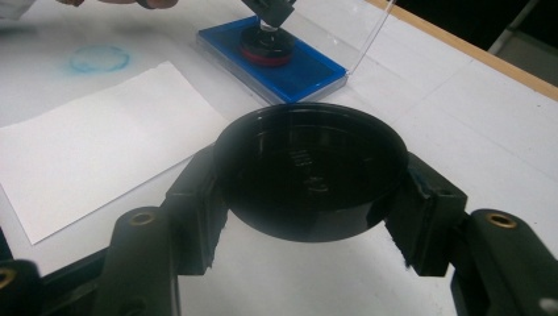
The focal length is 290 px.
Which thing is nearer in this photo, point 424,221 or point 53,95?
point 424,221

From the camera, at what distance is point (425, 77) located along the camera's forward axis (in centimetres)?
33.0

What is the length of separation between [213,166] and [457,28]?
179.2 cm

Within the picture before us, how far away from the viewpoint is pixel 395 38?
38.1cm

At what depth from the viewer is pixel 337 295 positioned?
161mm

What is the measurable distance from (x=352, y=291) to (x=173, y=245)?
5.20 inches

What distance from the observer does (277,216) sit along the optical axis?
2.97 inches

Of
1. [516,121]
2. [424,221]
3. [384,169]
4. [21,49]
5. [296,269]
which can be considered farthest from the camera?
[516,121]

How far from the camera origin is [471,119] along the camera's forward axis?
290 mm

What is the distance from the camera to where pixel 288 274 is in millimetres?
164

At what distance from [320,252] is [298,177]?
88 mm

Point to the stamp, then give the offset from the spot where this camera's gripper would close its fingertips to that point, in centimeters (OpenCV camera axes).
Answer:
[266, 44], offset (-2.0, -11.1, 15.0)

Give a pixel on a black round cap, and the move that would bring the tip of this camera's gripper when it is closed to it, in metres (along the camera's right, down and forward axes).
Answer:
(309, 169), offset (0.003, -0.002, -0.001)

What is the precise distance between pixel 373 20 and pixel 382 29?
0.027 metres

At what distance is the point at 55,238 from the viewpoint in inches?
6.21

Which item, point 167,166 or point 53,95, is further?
point 53,95

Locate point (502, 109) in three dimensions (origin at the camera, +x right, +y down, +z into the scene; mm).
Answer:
(245, -52, 311)

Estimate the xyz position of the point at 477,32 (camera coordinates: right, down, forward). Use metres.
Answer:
(0.983, -0.622, 1.406)

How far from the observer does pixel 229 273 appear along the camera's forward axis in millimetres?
160
